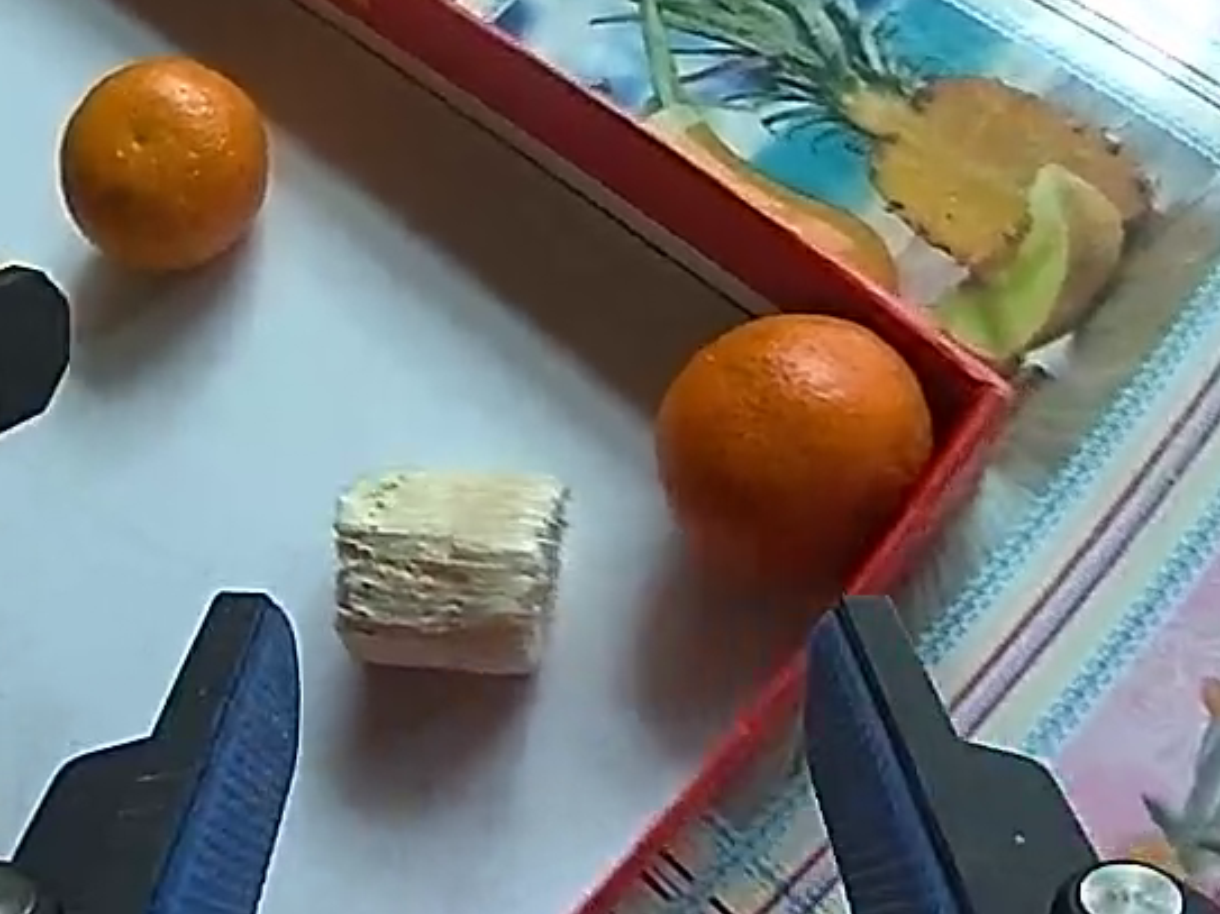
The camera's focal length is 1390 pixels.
A gripper closing on the beige crumbly chunk at (436,560) needs an opening of about 1.1 in.
Measured point to point, the beige crumbly chunk at (436,560) and the shallow red-walled tray at (488,266) are 2.4 in apart.
